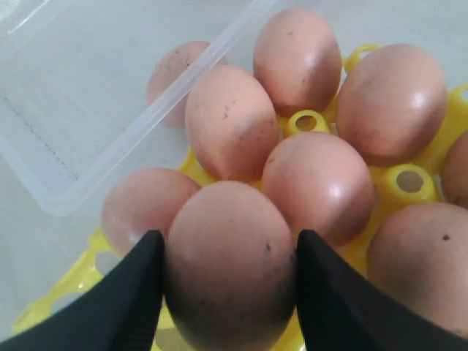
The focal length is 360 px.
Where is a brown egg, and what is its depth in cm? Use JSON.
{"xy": [229, 263], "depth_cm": 9.4}
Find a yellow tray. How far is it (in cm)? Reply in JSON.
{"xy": [410, 183], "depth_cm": 13.9}
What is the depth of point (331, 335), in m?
0.085
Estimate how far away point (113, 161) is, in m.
0.241
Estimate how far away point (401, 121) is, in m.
0.135
